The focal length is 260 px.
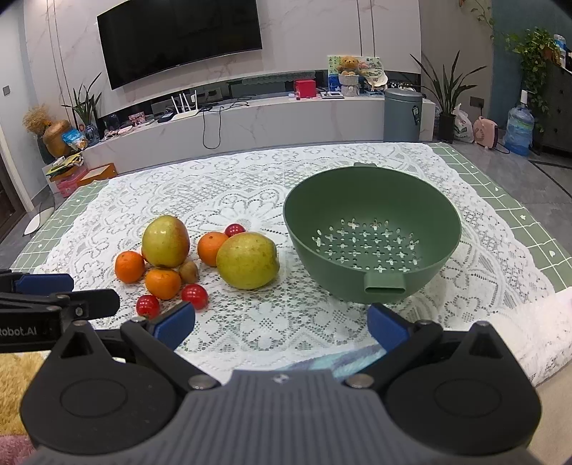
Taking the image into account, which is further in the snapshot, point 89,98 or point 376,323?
point 89,98

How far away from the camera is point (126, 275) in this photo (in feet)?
1.065

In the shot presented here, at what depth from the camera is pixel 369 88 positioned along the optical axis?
1644mm

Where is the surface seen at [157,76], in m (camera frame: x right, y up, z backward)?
(-0.959, 1.264, -1.617)

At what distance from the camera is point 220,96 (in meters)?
1.786

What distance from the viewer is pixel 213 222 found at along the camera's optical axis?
431 mm

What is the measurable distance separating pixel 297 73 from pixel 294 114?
1.316 feet

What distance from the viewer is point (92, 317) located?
0.435ft

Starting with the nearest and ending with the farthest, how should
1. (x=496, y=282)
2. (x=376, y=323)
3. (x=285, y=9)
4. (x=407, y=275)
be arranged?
1. (x=376, y=323)
2. (x=407, y=275)
3. (x=496, y=282)
4. (x=285, y=9)

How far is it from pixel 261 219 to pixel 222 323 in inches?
7.52

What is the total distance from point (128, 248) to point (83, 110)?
2.186 m

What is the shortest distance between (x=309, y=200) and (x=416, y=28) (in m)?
2.090

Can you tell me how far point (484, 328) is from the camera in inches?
2.78

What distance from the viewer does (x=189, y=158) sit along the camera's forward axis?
183.4cm

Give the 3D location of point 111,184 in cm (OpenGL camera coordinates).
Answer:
(-49.4, 16.2, -65.1)

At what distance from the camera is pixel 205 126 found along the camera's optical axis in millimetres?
1686

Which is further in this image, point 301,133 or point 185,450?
point 301,133

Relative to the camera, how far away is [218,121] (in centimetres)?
166.5

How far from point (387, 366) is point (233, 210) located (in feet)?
1.341

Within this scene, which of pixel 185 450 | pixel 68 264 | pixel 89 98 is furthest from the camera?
pixel 89 98

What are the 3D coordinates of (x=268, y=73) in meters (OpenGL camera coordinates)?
(-0.098, 1.211, -1.680)

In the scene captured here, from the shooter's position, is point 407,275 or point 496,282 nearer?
point 407,275

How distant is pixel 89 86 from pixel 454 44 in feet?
9.878
